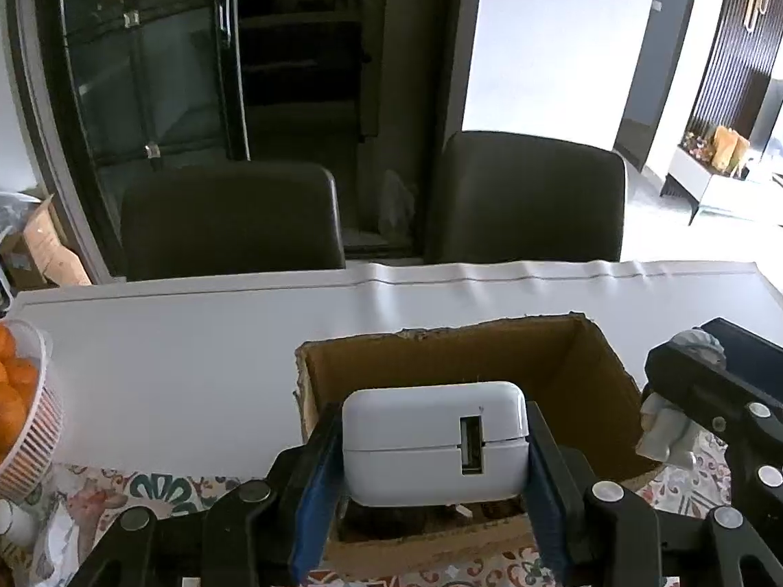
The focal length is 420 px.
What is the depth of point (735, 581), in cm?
4.6
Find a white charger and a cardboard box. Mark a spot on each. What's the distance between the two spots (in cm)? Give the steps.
White charger: pixel (425, 445), depth ≈ 8.6 cm
Cardboard box: pixel (565, 367), depth ≈ 37.2 cm
Gap across the image ≈ 12.9 cm
Depth gap = 37.2 - 8.6 = 28.6 cm
Distance = √(gap across the image² + depth gap²) = √(12.9² + 28.6²) = 31.4 cm
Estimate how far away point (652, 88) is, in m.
2.73
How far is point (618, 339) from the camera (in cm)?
52.9
